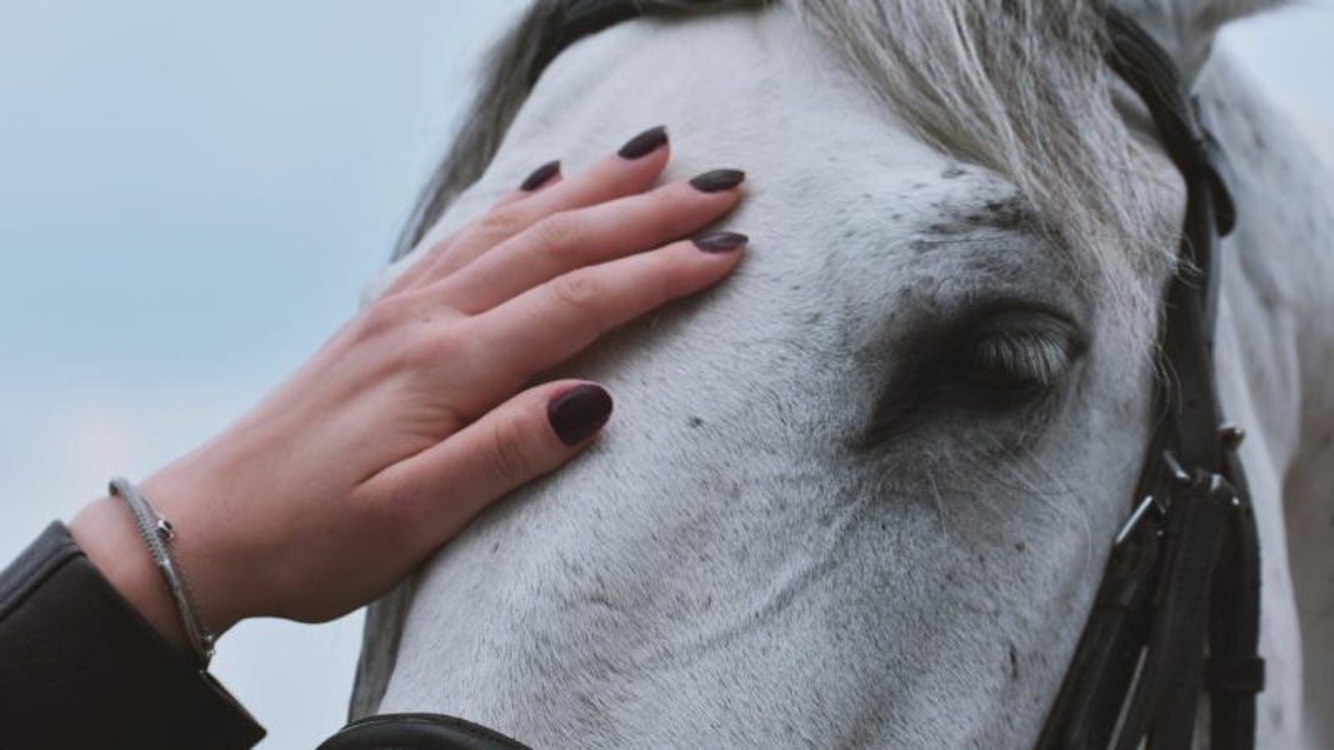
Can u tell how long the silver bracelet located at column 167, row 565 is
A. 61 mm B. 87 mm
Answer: A
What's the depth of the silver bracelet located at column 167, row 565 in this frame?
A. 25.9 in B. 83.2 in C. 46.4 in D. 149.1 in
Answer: A
